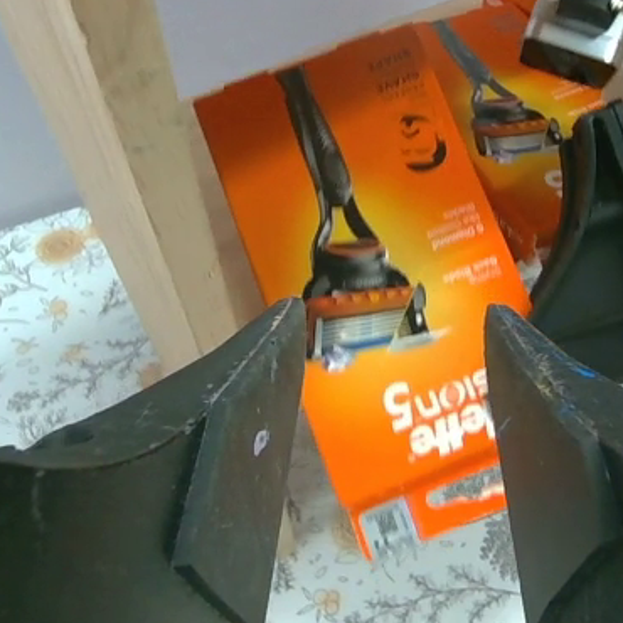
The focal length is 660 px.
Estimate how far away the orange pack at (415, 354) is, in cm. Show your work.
Real size ≈ 19.4 cm
Endpoints: (308, 60), (475, 517)
Size in the image = √((475 - 308)² + (517 - 60)²) = 487 px
Distance from the camera = focal length · real size / size in the image = 660 · 19.4 / 487 = 26.3 cm
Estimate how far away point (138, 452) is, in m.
0.07
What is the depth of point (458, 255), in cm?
26.1
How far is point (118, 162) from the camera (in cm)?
16.1
